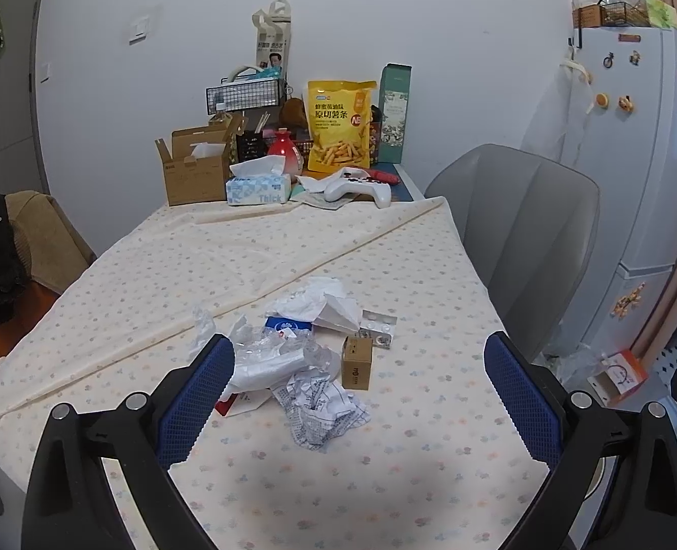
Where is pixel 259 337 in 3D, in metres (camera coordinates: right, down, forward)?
(-0.079, 0.063, 0.300)

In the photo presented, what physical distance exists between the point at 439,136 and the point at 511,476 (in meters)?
1.114

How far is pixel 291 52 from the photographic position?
0.885 meters

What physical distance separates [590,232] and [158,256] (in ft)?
2.681

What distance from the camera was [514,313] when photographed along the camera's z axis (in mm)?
649

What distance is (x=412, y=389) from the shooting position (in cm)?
29.6

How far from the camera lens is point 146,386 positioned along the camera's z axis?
0.281 meters

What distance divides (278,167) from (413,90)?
2.098ft

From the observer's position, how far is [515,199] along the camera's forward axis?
2.158 ft

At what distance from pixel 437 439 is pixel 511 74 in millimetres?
1252

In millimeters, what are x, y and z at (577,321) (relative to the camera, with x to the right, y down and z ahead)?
(967, 213, 995)

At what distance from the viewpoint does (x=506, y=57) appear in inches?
33.10

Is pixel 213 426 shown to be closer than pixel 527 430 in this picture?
No

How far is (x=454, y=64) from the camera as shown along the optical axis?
2.905 ft

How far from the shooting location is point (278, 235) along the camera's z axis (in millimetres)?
531

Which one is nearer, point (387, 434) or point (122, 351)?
point (387, 434)

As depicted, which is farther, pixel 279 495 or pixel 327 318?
pixel 327 318

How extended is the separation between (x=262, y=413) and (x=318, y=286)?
16.4 cm

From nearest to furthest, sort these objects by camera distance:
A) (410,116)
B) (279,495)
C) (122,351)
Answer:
(279,495) → (122,351) → (410,116)

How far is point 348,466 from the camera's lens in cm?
22.9

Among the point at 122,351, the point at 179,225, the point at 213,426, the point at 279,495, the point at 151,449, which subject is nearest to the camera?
the point at 151,449

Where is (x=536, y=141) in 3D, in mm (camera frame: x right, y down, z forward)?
(791, -525, 984)

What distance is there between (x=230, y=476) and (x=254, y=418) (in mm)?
65
